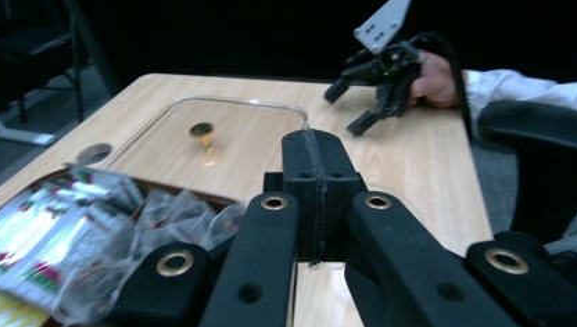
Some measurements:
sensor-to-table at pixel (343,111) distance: 48 centimetres
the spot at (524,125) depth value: 37 centimetres
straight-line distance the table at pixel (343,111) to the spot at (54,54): 248 centimetres
